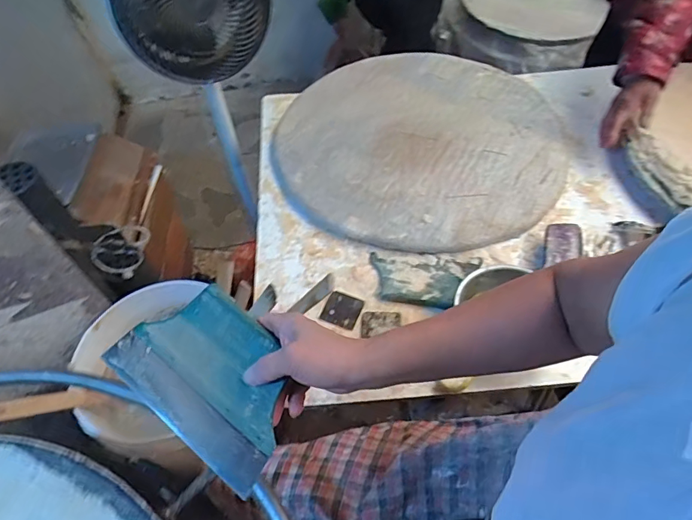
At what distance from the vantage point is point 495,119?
1024 mm

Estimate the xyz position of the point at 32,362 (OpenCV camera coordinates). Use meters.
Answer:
(-0.586, 0.190, 0.855)

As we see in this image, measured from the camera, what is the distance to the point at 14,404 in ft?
2.036

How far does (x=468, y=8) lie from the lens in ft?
6.099

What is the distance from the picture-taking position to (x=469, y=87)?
1081 millimetres

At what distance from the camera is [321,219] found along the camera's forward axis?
888 millimetres

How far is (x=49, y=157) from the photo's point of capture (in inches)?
50.92

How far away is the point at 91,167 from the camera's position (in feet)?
4.404

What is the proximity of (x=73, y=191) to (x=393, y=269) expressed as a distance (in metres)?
1.067

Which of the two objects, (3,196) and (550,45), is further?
(550,45)

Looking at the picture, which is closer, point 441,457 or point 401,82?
point 441,457

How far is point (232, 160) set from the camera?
130.5cm

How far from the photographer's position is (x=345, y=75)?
113.7 cm

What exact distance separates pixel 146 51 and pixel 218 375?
25.82 inches

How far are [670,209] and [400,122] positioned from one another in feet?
1.803

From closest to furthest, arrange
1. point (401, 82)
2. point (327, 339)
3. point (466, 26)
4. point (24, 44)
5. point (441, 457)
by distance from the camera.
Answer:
point (327, 339), point (441, 457), point (401, 82), point (24, 44), point (466, 26)

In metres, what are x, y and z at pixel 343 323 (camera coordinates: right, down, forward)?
(-0.003, 0.105, 0.762)

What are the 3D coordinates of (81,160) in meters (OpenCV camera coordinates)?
(-0.763, -0.286, 1.323)

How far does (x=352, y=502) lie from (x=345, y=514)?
0.053ft

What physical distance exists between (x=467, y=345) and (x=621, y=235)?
56.3cm

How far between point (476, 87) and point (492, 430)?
834 millimetres

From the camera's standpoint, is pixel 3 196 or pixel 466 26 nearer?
pixel 3 196

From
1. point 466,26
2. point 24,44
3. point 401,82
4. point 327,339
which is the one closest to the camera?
point 327,339
